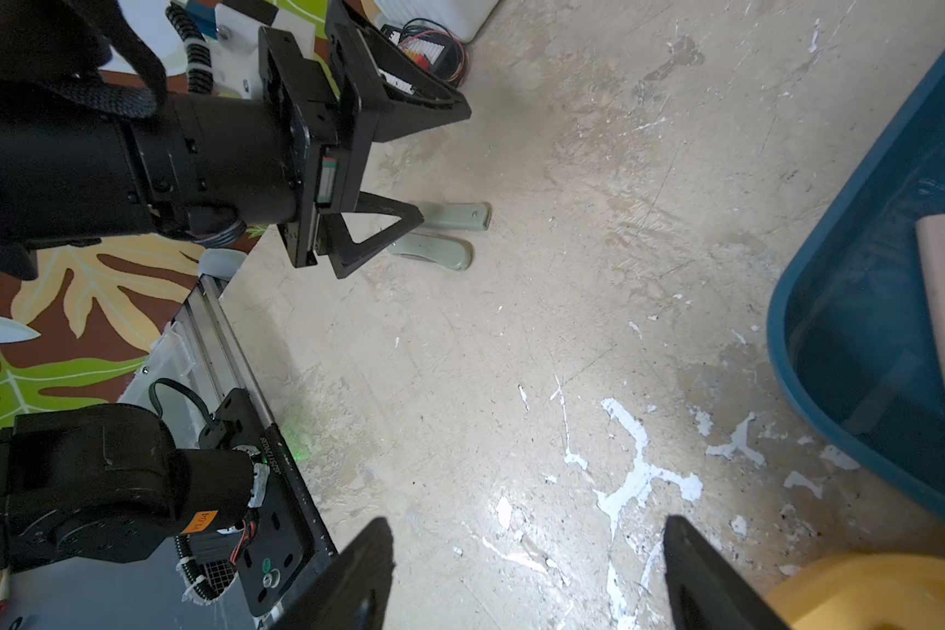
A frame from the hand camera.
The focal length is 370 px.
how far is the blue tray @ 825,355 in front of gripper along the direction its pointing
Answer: 10.8 cm.
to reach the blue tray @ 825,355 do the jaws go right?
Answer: Yes.
